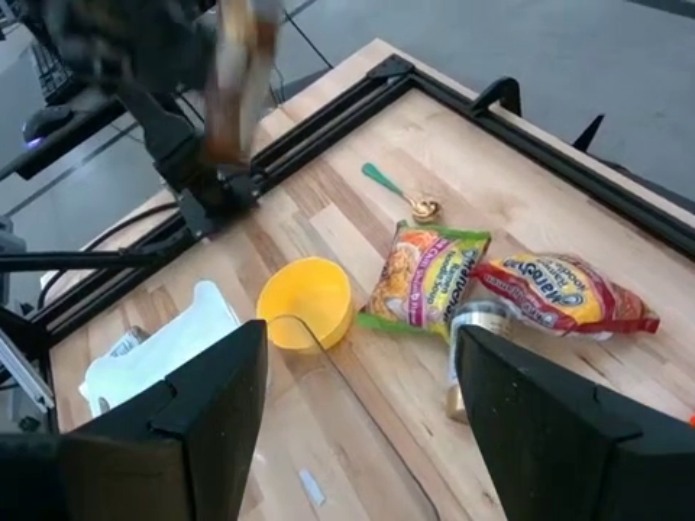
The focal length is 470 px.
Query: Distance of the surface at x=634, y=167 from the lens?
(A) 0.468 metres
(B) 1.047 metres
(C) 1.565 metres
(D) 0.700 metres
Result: (C)
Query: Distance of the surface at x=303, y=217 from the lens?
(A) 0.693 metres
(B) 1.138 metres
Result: (A)
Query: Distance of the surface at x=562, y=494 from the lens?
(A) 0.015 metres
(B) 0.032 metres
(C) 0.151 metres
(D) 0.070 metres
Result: (D)
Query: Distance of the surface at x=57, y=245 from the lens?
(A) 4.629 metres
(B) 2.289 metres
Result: (B)
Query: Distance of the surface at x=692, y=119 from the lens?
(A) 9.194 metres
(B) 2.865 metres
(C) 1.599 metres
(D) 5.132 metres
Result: (C)
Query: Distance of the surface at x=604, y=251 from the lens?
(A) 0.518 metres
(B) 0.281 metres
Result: (A)
